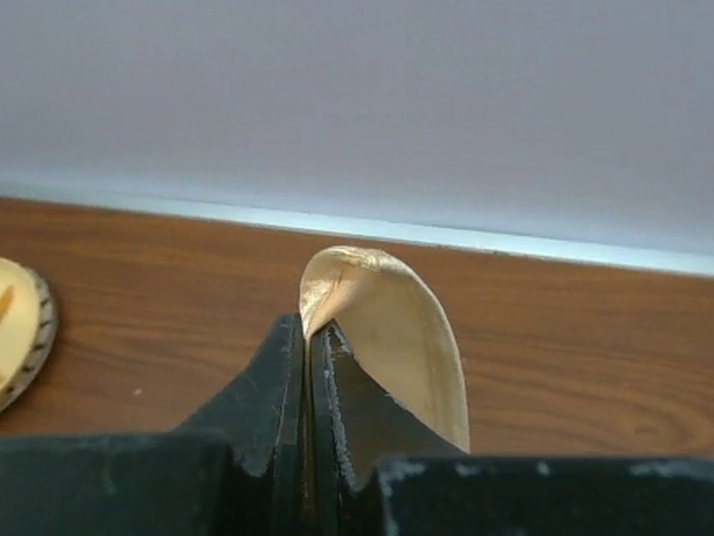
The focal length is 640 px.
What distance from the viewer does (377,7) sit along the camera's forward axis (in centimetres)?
46.8

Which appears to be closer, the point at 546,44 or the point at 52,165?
the point at 546,44

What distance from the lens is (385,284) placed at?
0.149 m

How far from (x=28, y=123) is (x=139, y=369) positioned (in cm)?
30.9

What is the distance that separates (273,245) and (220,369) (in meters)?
0.149

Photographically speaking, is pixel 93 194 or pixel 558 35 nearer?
pixel 558 35

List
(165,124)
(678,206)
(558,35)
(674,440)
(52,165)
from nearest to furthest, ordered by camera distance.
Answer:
(558,35)
(674,440)
(678,206)
(165,124)
(52,165)

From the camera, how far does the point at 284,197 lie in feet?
2.297

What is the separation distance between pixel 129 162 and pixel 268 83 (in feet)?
0.775

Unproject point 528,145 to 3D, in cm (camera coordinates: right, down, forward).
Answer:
(14.6, -10.5, 55.6)

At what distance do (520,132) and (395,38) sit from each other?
0.449 ft

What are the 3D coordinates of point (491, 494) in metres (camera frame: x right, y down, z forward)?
(0.007, 0.011, 0.033)

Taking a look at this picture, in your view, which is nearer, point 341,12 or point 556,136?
point 341,12

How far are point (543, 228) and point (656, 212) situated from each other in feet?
0.334

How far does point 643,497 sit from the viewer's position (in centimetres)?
3.3

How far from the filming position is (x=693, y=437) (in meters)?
0.538

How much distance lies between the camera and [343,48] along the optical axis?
507 mm

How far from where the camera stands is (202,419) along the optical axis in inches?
3.35

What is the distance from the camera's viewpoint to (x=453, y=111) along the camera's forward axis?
540 mm

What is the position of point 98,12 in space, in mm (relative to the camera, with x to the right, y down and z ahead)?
(-221, -219, 529)

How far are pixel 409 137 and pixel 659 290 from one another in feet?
0.894

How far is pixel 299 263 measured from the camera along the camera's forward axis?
0.679 m

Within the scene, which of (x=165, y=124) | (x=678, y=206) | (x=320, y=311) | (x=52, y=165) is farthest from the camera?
(x=52, y=165)
